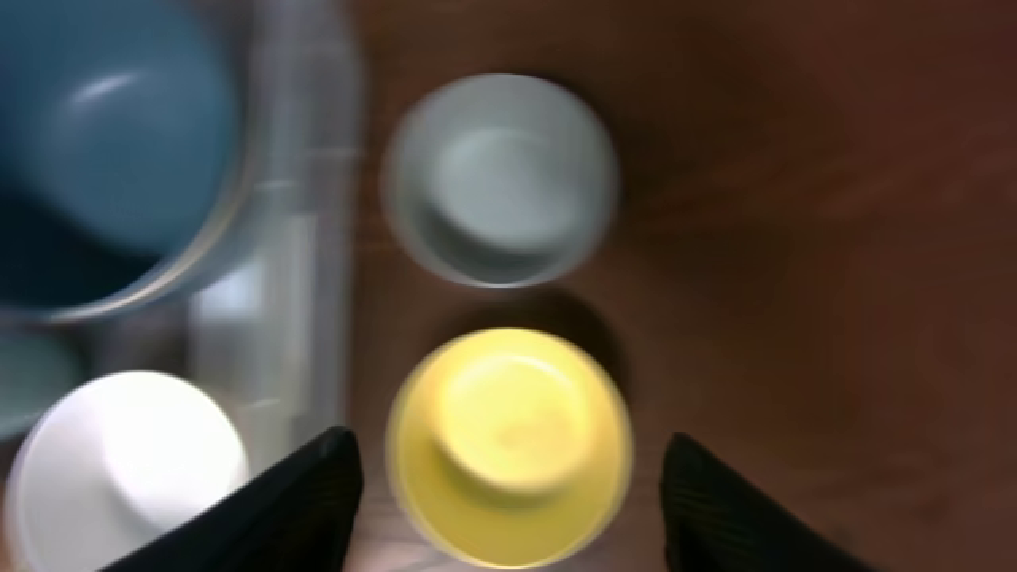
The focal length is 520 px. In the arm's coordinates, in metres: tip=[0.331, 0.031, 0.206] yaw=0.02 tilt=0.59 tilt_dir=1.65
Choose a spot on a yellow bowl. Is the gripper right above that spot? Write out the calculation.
Yellow bowl: at (510, 444)
Going straight down, the gripper lands at: (521, 400)
Gap right in the image ≈ -0.006 m
Gap up in the image ≈ -0.025 m
Image right, in the arm's axes = (cos(yaw), sin(yaw)) = (cos(0.02), sin(0.02)) = (1.000, 0.020)
Image up, in the arm's axes = (-sin(yaw), cos(yaw)) = (-0.020, 1.000)
Move = gap right × image right + gap up × image up = -0.006 × (1.000, 0.020) + (-0.025) × (-0.020, 1.000) = (-0.005, -0.025) m
Target = tip + move = (0.331, 0.031) + (-0.005, -0.025) = (0.326, 0.006) m
Length of the move = √((-0.005)² + (-0.025)²) = 0.025 m
Lined up (within 0.02 m)? 0.025 ≥ 0.02, so no
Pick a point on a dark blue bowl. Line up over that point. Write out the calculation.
Dark blue bowl: at (118, 96)
Going straight down, the gripper lands at: (521, 400)
Gap right in the image ≈ -0.235 m
Gap up in the image ≈ 0.176 m
Image right, in the arm's axes = (cos(yaw), sin(yaw)) = (cos(0.02), sin(0.02)) = (1.000, 0.020)
Image up, in the arm's axes = (-sin(yaw), cos(yaw)) = (-0.020, 1.000)
Move = gap right × image right + gap up × image up = -0.235 × (1.000, 0.020) + 0.176 × (-0.020, 1.000) = (-0.239, 0.171) m
Target = tip + move = (0.331, 0.031) + (-0.239, 0.171) = (0.092, 0.202) m
Length of the move = √((-0.239)² + 0.171²) = 0.294 m
Lined up to begin with (within 0.02 m)? 0.294 ≥ 0.02, so no
